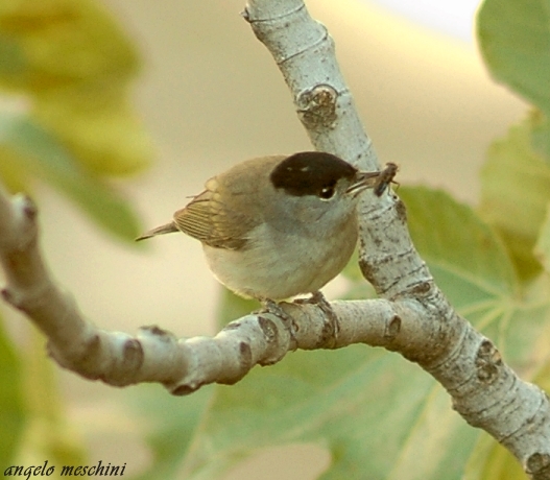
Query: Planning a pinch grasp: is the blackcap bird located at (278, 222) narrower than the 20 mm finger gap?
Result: No
